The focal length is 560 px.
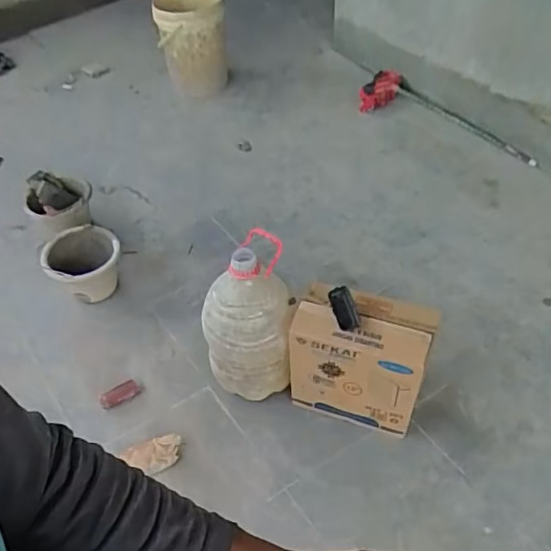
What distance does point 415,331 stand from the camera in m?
1.292

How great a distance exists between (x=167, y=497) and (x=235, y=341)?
96.5cm

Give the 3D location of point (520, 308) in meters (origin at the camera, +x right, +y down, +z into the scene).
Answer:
(0.769, 0.117, 1.799)

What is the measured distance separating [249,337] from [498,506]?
0.753 metres

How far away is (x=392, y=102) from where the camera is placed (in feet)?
8.327

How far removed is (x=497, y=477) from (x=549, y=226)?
0.970 m

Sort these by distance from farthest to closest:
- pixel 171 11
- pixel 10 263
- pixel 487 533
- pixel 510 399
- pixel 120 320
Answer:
pixel 171 11, pixel 10 263, pixel 120 320, pixel 510 399, pixel 487 533

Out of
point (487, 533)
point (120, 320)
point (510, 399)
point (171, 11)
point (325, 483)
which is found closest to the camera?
point (487, 533)

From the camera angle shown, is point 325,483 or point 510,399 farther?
point 510,399

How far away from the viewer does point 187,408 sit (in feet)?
5.181

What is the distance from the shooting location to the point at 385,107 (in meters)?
2.545

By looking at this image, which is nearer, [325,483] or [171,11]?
[325,483]

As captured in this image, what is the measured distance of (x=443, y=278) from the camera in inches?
75.22

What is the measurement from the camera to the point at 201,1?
248.3 cm

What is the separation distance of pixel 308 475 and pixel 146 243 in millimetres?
1159

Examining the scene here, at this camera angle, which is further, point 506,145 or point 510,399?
point 506,145

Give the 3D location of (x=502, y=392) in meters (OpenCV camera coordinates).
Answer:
(0.645, 0.340, 1.586)

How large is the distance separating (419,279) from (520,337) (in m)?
0.372

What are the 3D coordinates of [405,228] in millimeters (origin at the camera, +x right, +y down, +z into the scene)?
(477, -156, 2147)

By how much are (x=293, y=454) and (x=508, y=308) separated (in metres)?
0.836

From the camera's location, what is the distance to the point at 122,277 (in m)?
1.917

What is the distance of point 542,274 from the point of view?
1.873 metres

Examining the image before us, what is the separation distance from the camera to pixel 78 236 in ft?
6.176
